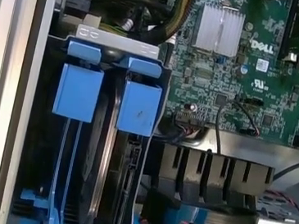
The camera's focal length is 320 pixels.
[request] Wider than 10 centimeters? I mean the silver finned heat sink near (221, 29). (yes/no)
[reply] No
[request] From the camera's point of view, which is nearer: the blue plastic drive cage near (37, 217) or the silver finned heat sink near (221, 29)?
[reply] The blue plastic drive cage, by the look of it.
